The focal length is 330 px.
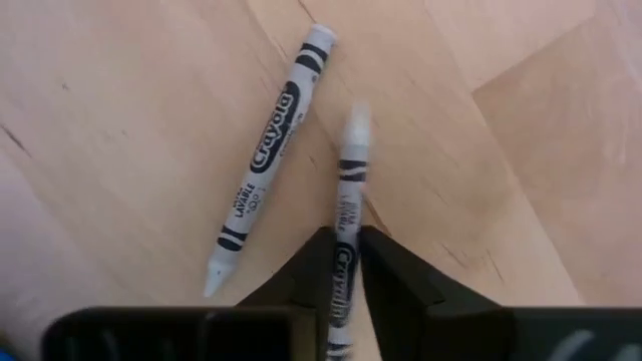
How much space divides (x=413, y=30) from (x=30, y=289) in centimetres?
14.3

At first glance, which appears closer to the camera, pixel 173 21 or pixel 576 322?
pixel 576 322

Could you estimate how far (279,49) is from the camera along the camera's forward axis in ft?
0.308

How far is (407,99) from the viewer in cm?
9.7

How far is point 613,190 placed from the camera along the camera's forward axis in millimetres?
103

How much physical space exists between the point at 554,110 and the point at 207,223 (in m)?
0.113

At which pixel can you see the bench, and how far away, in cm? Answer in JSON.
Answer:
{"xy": [120, 119], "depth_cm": 9.6}

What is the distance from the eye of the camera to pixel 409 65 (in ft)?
0.314

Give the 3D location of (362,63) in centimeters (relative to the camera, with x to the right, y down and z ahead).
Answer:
(1.3, -3.5, 9.5)

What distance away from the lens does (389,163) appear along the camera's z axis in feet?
0.327

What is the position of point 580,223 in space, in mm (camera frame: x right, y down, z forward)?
(85, 13, 105)

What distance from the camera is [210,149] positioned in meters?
0.098

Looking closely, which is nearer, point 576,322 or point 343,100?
point 576,322

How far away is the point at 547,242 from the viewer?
4.15 inches

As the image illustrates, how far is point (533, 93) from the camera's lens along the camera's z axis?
0.098m

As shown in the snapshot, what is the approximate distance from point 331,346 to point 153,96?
93 millimetres

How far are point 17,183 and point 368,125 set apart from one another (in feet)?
0.353
